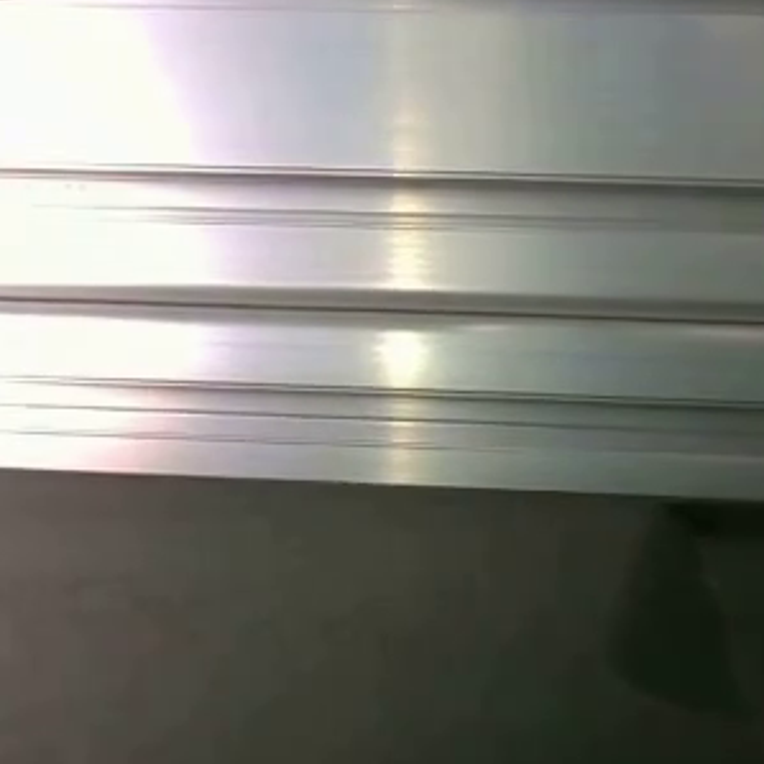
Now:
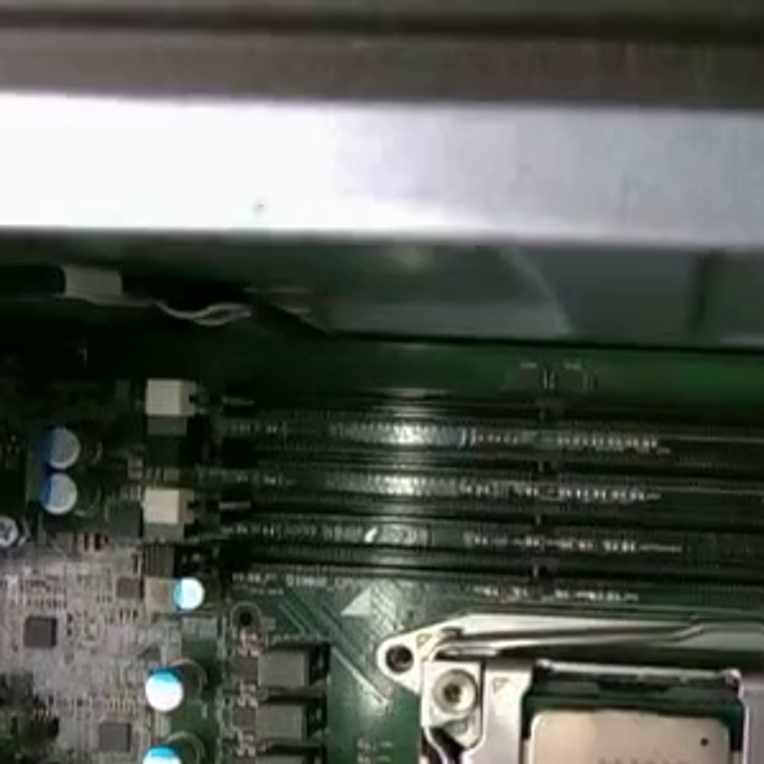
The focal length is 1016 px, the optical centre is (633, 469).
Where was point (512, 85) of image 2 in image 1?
out of view
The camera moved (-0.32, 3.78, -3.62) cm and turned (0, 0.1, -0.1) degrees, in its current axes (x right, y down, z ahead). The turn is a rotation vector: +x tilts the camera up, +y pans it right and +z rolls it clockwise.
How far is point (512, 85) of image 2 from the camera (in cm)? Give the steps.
Same point in image 1: out of view, so can't triangulate
Estimated depth: about 5.0 cm
